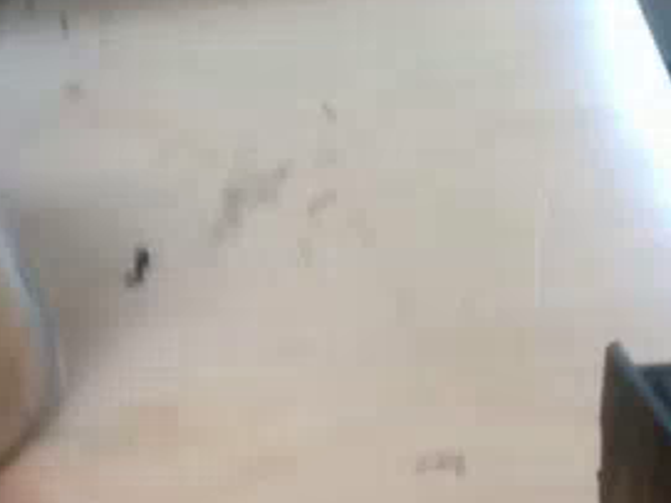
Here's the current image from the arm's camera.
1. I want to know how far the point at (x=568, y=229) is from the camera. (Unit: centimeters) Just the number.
42.9
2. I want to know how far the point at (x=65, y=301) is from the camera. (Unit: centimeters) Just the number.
42.3
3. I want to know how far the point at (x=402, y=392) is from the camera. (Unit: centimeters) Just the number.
39.5
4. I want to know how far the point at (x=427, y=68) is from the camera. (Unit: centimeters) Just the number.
47.8
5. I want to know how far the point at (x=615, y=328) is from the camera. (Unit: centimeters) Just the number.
40.5
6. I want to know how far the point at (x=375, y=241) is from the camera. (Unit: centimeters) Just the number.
43.1
